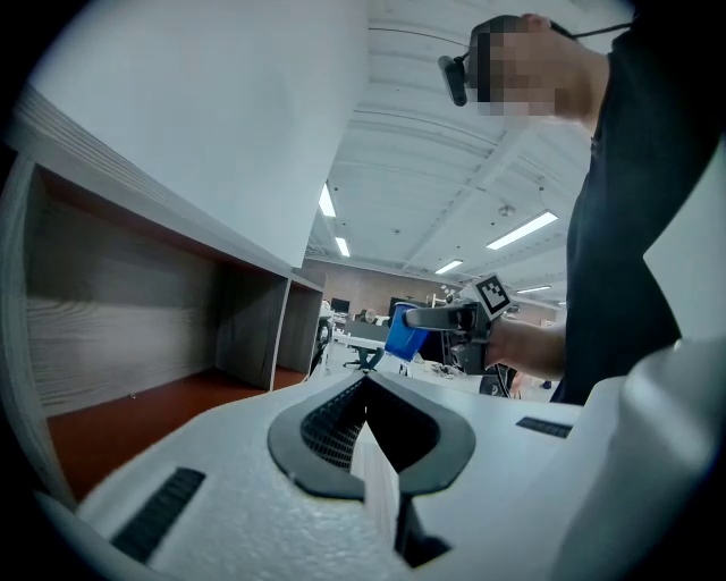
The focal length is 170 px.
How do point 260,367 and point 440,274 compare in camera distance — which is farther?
point 440,274

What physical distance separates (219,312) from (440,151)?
7.228 feet

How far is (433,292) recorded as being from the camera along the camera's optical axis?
4.697 meters

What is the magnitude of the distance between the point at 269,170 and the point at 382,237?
11.994ft

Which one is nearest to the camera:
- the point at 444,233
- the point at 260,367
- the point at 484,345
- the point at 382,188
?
the point at 484,345

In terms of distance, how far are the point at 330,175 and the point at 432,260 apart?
3305mm

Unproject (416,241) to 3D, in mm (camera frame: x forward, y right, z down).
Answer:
(3640, 1202, -1060)

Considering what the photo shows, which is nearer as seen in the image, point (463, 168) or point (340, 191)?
point (463, 168)

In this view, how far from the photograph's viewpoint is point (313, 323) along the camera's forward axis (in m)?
0.521

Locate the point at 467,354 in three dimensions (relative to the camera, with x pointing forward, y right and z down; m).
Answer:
(0.225, 0.158, 0.100)

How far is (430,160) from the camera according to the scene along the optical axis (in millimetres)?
1598

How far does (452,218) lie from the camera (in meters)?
2.263

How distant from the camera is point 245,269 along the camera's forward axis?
0.258m

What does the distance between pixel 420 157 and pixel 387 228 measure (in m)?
1.822

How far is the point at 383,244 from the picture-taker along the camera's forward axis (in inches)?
163.13

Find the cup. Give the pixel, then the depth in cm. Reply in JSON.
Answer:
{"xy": [405, 337], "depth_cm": 24.5}

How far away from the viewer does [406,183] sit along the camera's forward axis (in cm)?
206.1

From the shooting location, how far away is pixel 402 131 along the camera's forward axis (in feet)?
4.298
